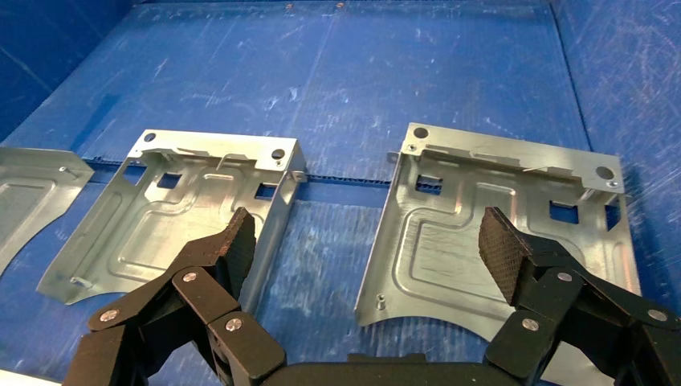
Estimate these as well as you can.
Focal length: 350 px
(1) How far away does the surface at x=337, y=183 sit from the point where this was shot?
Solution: about 21.8 cm
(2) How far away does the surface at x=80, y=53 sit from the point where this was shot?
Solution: about 34.3 cm
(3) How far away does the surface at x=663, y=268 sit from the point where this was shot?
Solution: about 15.3 cm
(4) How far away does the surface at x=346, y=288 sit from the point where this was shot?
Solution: about 17.9 cm
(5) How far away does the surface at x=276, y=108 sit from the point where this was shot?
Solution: about 26.6 cm
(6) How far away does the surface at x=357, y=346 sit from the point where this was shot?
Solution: about 16.3 cm
